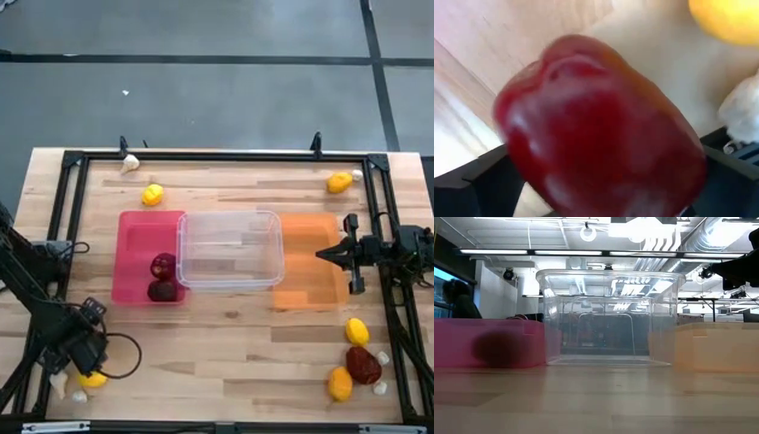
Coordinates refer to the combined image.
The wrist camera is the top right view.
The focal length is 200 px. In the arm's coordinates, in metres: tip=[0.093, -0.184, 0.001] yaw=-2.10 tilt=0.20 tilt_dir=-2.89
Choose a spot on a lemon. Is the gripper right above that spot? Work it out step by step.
Lemon: pixel (734, 21)
Going straight down, the gripper lands at: (597, 128)
Gap right in the image ~ 0.036 m
Gap up in the image ~ 0.064 m
Image right, in the arm's axes = (cos(yaw), sin(yaw)) = (cos(-2.10), sin(-2.10)) = (-0.505, -0.863)
Image up, in the arm's axes = (-sin(yaw), cos(yaw)) = (0.863, -0.505)
Move = gap right * image right + gap up * image up = 0.036 * (-0.505, -0.863) + 0.064 * (0.863, -0.505) = (0.037, -0.063) m
New position = tip + move = (0.093, -0.184) + (0.037, -0.063) = (0.130, -0.247) m
Length of the move = sqrt(0.037**2 + (-0.063)**2) = 0.073 m
Lined up (within 0.02 m)? 0.073 >= 0.02, so no
